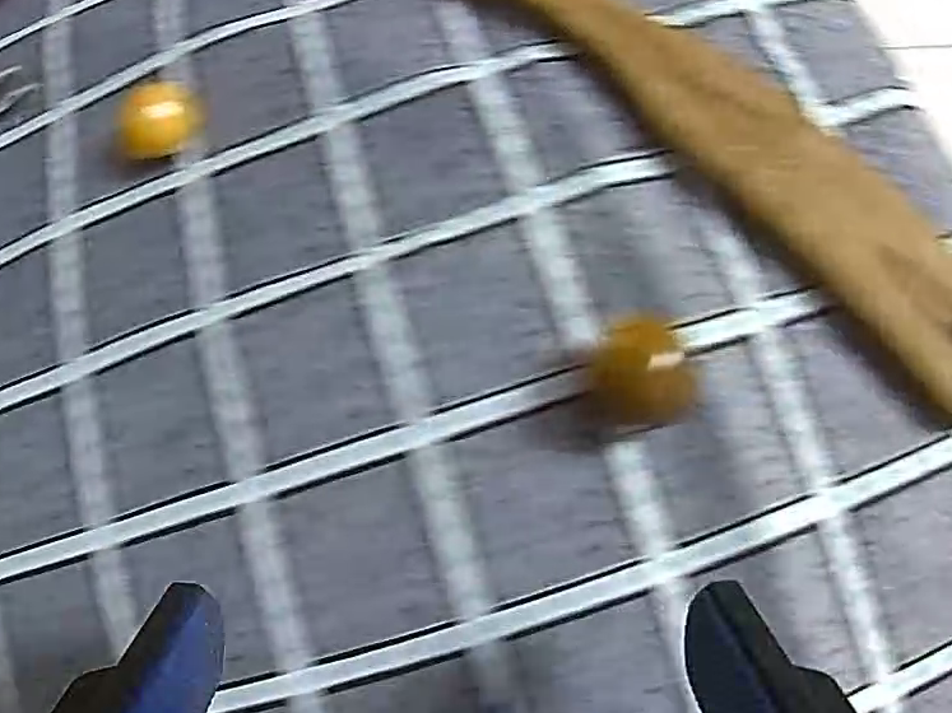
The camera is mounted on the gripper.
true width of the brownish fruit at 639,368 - 2 cm
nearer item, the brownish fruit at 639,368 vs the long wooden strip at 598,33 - the brownish fruit
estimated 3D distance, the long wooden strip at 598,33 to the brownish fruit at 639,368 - 9 cm
